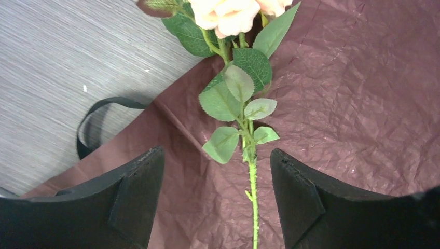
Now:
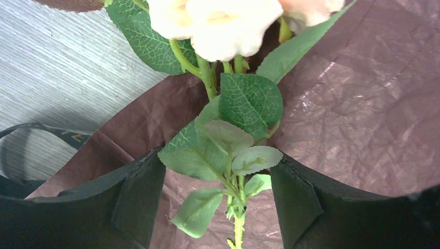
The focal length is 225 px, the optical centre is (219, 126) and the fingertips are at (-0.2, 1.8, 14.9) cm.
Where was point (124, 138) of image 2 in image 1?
[172, 104]
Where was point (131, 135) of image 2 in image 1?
[176, 102]
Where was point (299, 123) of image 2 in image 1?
[286, 88]
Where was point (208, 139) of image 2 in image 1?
[227, 88]
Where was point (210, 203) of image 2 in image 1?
[230, 139]
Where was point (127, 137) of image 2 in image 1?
[174, 103]
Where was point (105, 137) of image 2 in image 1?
[160, 103]
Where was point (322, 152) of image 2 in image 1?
[306, 108]
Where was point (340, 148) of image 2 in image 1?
[317, 104]
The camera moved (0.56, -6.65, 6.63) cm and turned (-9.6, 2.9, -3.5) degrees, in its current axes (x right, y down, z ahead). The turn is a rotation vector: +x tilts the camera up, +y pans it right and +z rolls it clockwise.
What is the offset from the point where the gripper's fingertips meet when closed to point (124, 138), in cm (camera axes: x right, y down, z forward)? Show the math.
Match in image 1: (172, 104)
Lens distortion: small
With the camera's turn undone = (172, 104) rotated by (9.6, -2.9, 3.5) degrees = (161, 61)
Shift in y = 61 - 138 = -77 px
Pixels from centre = 61 - 126 = -65 px
Depth = (focal length · move down - pixels from centre · move ahead) / shift = (225 · (-6.65) - (-65) · 6.63) / (-77) = (-1496.25 - (-430.95)) / (-77) = -1065.3 / (-77) = 13.8 cm
Right of the camera = (x - centre x) · depth / focal length = (124 - 219) · 13.8 / 225 = -5.8 cm
Down from the camera = (y - centre y) · depth / focal length = (138 - 126) · 13.8 / 225 = 0.7 cm
Offset = (right, down, depth) - fingertips = (-5.8, 0.7, 13.8) - (-0.2, 1.8, 14.9) = (-5.6, -1.1, -1.1) cm
Would the fingertips close on that exact spot? no
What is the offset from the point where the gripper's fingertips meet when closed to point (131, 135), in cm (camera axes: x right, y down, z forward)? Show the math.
Match in image 1: (176, 102)
Lens distortion: small
With the camera's turn undone = (176, 102) rotated by (9.6, -2.9, 3.5) degrees = (165, 59)
Shift in y = 59 - 135 = -76 px
Pixels from centre = 59 - 126 = -67 px
Depth = (focal length · move down - pixels from centre · move ahead) / shift = (225 · (-6.65) - (-67) · 6.63) / (-76) = (-1496.25 - (-444.21)) / (-76) = -1052.04 / (-76) = 13.8 cm
Right of the camera = (x - centre x) · depth / focal length = (131 - 219) · 13.8 / 225 = -5.4 cm
Down from the camera = (y - centre y) · depth / focal length = (135 - 126) · 13.8 / 225 = 0.6 cm
Offset = (right, down, depth) - fingertips = (-5.4, 0.6, 13.8) - (-0.2, 1.8, 14.9) = (-5.2, -1.2, -1.1) cm
Would the fingertips close on that exact spot? no
